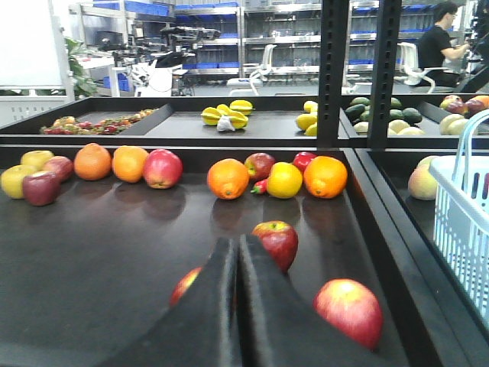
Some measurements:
Scanning the image like a line of Arabic text, which would you come to first, the red apple located at 163,167 or the darker apple located at 258,164?
Answer: the darker apple
If an object sitting exactly at the photo's centre swapped places with the basket located at 461,233, which way would that object move, left or right?
Answer: right
From the camera's view, which side of the darker apple located at 258,164 faces away from the red apple located at 163,167, left or right, so a sideways reach there won't hit the red apple located at 163,167?
Answer: right
